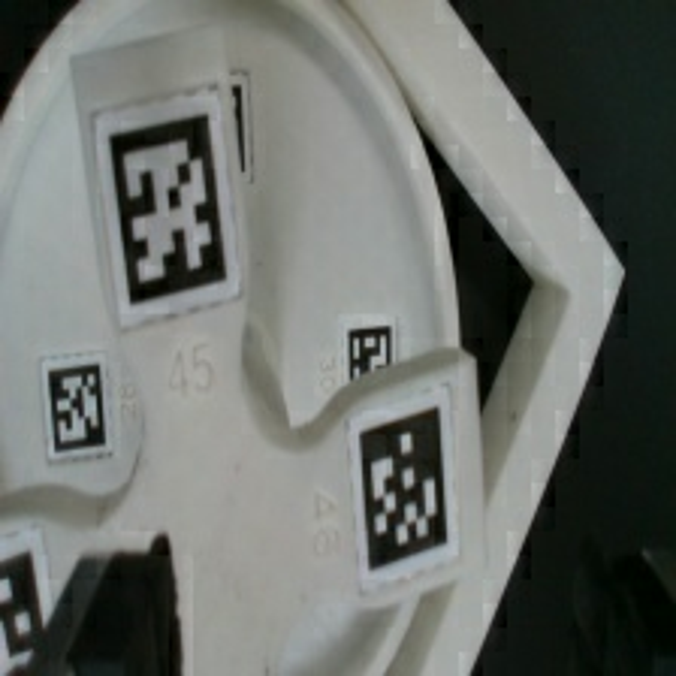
How do the surface at (92, 116) and the surface at (116, 393) compare, which is closer to the camera? Use a full sentence.
Measured from the camera, the closer of the surface at (92, 116) and the surface at (116, 393) is the surface at (92, 116).

For this image, determine the depth of the surface at (79, 535). Use a full sentence.
The photo places the surface at (79, 535) at a depth of 0.100 m.

For the log: distance between the surface at (116, 393) and the surface at (101, 197)? Use a full sentence.
From the surface at (116, 393) to the surface at (101, 197) it is 0.119 m.

At what distance from the camera does the surface at (101, 197) appear? Use a full sentence.
From the look of it, the surface at (101, 197) is 0.096 m from the camera.

how far is it the surface at (227, 255) to the surface at (92, 116)
Use a full sentence.
The surface at (92, 116) lies at a distance from the surface at (227, 255) of about 0.030 m.

Looking at this photo, what's the depth of the surface at (227, 255)? Use a full sentence.
The camera is separated from the surface at (227, 255) by 0.102 m.

